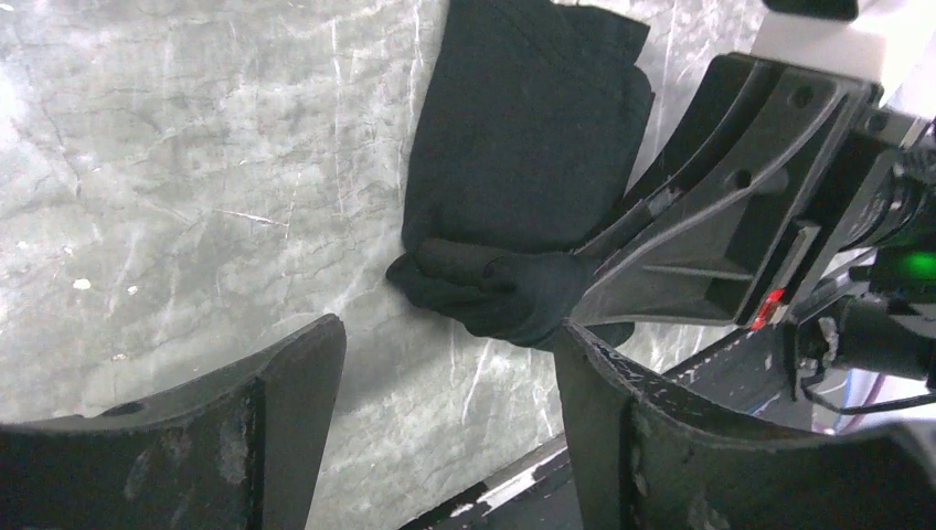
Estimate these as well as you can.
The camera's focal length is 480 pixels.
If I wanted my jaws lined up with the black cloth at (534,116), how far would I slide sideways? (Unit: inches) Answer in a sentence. In the left-right direction, the black cloth at (534,116) is displaced from the claw by 1.4 inches to the right.
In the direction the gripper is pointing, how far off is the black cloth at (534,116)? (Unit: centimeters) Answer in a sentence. The along-axis distance from the fingertips to the black cloth at (534,116) works out to 10.4 centimeters.
